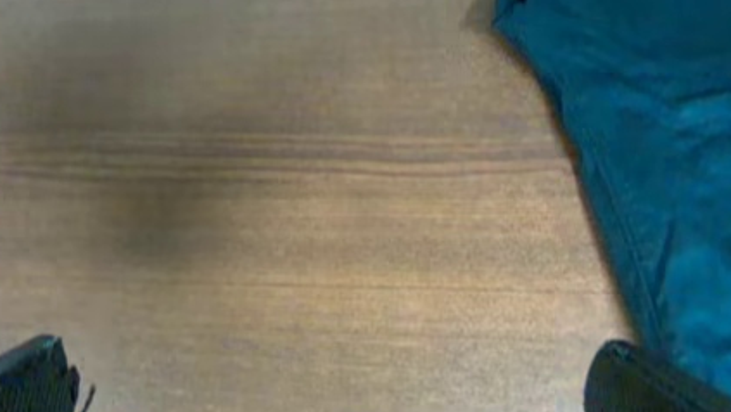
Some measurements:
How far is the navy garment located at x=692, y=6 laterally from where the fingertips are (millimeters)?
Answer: From here, 240 millimeters to the right.
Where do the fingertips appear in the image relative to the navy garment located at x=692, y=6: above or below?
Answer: In the image, the fingertips are below the navy garment located at x=692, y=6.
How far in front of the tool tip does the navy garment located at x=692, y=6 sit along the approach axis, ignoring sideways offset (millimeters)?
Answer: That'd be 310 millimeters.
